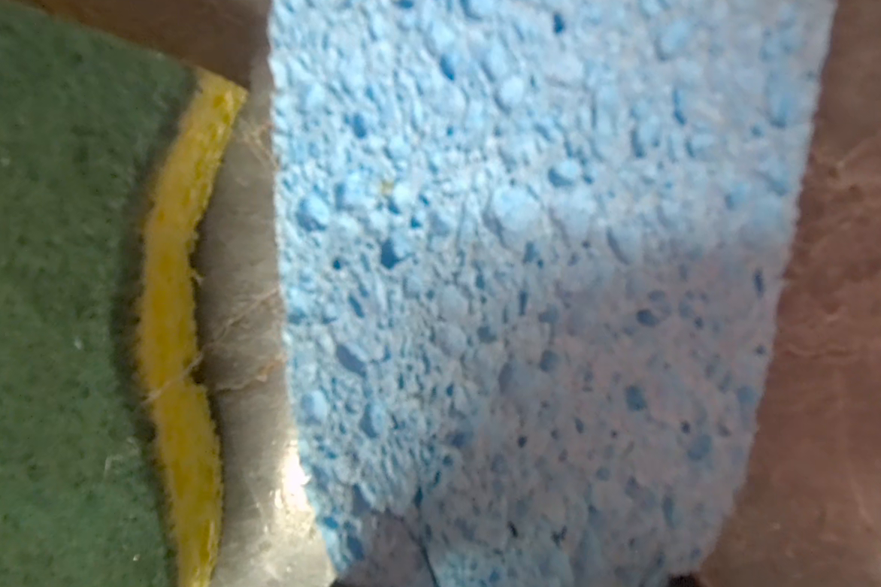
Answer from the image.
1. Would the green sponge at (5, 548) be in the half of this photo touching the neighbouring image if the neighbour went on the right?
No.
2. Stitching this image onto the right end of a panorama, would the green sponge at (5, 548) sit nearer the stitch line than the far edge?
Yes.
